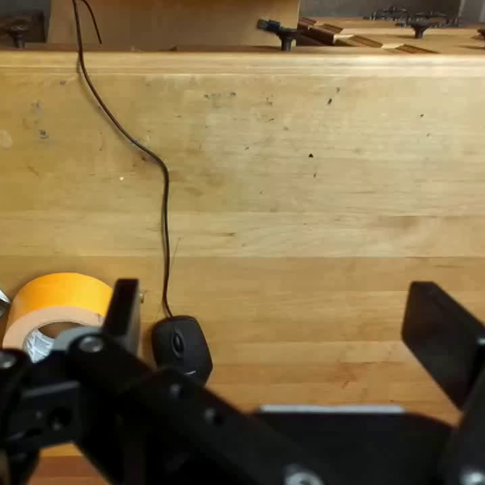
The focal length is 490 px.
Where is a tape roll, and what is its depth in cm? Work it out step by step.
Pixel: (60, 302)
Edge pixels: (3, 338), (103, 282)
Span in the image = sqrt((103 - 3)**2 + (338 - 282)**2) = 115 px
Physical span ~ 10.7 cm
Distance from the camera = focal length * physical span / span in the image = 490 * 10.7 / 115 = 45.6 cm
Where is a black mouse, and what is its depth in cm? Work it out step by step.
Pixel: (180, 347)
Edge pixels: (155, 358), (207, 345)
Span in the image = sqrt((207 - 155)**2 + (358 - 345)**2) = 54 px
Physical span ~ 5.8 cm
Distance from the camera = focal length * physical span / span in the image = 490 * 5.8 / 54 = 52.6 cm
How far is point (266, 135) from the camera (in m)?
0.447
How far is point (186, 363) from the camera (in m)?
0.530
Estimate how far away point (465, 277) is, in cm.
52.6
